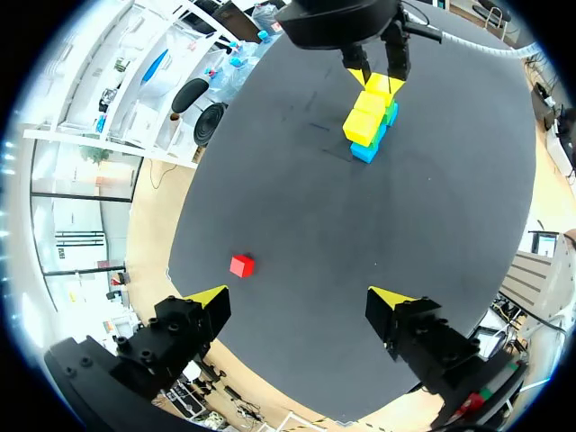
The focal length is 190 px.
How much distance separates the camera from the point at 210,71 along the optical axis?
0.916 metres

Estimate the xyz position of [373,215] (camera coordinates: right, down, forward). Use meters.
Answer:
(0.110, -0.007, 0.260)

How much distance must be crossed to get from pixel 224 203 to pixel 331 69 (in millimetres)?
356

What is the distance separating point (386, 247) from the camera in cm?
25.0

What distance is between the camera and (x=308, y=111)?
1.001ft

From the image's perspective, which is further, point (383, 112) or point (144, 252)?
point (144, 252)

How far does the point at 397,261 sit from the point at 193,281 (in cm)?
45.0

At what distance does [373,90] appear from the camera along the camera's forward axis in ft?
0.585

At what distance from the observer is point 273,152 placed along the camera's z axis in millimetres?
330

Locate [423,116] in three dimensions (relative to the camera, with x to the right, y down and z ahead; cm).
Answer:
(20.6, -16.9, 22.3)

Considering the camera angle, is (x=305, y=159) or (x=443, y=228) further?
(x=305, y=159)

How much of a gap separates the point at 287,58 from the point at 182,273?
61.1 centimetres

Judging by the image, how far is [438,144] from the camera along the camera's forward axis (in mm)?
215

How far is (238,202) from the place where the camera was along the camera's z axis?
1.171 ft

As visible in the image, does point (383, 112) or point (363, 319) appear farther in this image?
point (363, 319)

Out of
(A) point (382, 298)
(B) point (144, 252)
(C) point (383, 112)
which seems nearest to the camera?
(A) point (382, 298)

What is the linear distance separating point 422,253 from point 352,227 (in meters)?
0.115

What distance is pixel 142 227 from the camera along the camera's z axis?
80.42 inches

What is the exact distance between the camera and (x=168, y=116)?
1.035 meters

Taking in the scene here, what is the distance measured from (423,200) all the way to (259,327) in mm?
369

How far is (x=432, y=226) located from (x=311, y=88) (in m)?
0.322

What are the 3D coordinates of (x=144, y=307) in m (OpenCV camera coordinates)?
(-2.519, 1.441, 2.117)

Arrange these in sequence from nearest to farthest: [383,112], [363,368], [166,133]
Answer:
[383,112] → [363,368] → [166,133]
